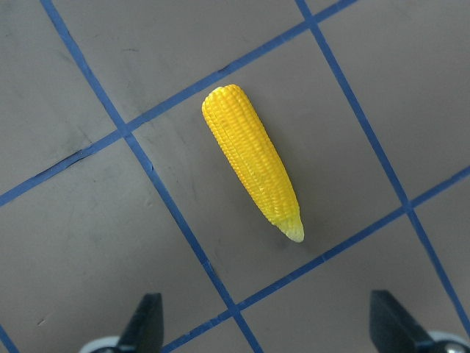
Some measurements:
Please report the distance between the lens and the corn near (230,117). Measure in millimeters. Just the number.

336

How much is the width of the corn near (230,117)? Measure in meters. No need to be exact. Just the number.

0.05

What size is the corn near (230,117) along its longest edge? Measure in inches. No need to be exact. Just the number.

7

